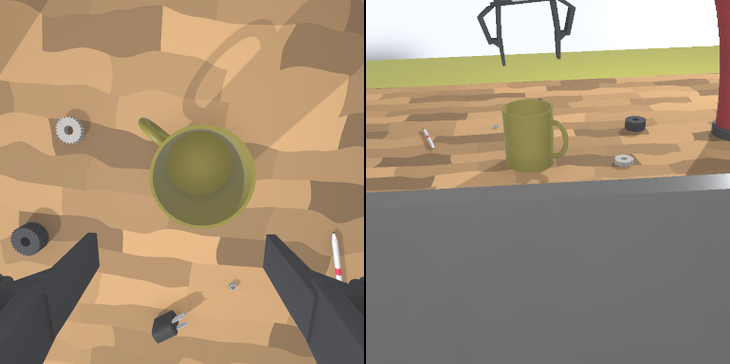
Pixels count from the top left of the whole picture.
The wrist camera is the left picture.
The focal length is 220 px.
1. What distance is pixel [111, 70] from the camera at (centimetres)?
27.6cm
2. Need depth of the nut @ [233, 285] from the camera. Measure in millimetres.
323mm
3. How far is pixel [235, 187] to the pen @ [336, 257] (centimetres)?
19.5cm
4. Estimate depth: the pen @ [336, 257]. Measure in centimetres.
30.4cm
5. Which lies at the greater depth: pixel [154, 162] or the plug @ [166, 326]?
the plug @ [166, 326]
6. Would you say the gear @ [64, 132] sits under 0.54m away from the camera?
yes
